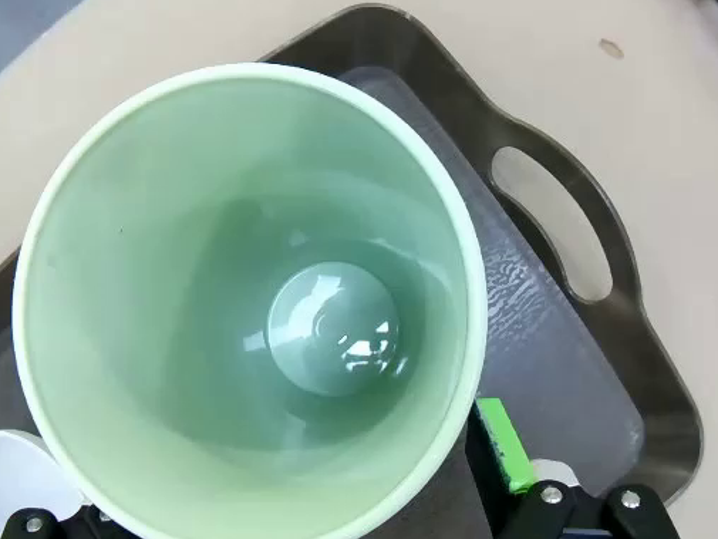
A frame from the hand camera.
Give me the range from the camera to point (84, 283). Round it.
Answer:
I'd say 10 cm.
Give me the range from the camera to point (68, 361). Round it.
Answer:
I'd say 9 cm.
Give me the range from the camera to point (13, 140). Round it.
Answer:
I'd say 28 cm.
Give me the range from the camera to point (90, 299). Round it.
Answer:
I'd say 10 cm.
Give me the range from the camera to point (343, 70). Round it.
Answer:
I'd say 26 cm.
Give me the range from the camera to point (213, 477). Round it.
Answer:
I'd say 11 cm.
